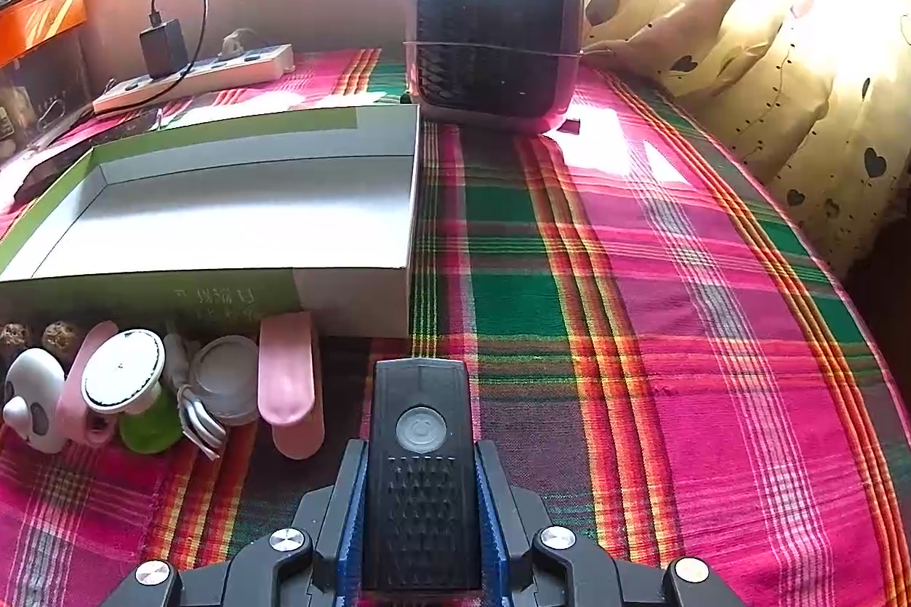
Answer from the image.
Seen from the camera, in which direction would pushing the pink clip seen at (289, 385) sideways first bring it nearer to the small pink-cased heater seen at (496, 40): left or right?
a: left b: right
b
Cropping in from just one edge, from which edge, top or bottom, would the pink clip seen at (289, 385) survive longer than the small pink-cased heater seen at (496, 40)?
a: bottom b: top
b
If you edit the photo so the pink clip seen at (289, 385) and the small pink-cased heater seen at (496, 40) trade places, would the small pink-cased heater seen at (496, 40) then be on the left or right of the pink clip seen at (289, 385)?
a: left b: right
a
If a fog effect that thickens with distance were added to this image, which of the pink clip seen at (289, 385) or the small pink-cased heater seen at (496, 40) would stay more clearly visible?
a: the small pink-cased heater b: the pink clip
b
